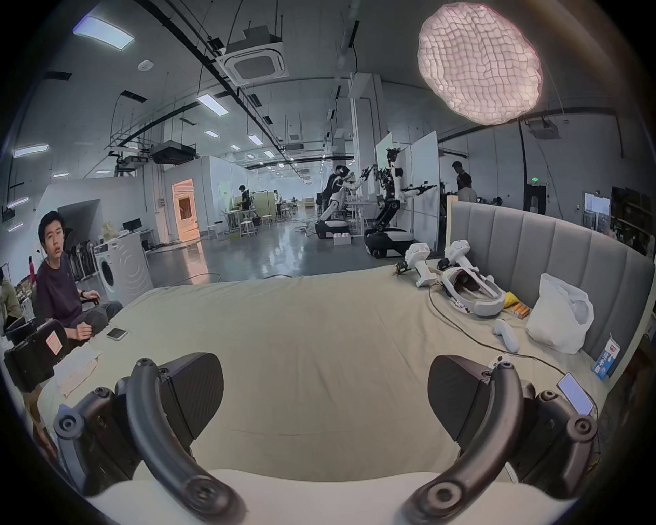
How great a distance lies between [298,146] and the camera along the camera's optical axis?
6436 millimetres

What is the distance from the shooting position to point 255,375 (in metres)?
0.406

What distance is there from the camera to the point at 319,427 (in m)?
0.279

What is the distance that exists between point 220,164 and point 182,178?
152.7 cm

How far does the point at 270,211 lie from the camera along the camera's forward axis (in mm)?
6308

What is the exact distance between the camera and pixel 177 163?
4.990 metres

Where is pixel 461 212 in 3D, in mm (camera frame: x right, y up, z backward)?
(722, 272, -874)

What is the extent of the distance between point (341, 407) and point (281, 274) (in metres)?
2.146

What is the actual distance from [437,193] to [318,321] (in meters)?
2.538

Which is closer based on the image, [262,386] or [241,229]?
[262,386]

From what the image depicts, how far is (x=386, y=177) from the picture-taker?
2406mm

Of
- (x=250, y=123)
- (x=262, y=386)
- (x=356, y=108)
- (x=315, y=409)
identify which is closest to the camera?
(x=315, y=409)

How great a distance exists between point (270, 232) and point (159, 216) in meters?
4.533

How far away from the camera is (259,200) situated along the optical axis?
620.3cm

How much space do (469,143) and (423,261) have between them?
8790mm

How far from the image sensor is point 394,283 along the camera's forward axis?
2.750 ft

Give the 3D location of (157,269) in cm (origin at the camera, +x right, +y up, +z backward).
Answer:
(-363.3, -13.6, -308.7)

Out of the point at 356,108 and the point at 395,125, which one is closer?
the point at 356,108

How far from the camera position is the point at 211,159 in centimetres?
536.8

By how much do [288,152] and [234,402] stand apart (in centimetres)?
773.8

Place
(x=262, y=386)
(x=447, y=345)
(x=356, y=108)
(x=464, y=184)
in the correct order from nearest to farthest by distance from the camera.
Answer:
(x=262, y=386) < (x=447, y=345) < (x=464, y=184) < (x=356, y=108)

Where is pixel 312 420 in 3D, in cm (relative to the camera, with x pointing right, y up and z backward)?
(-3.1, -30.6, -29.4)
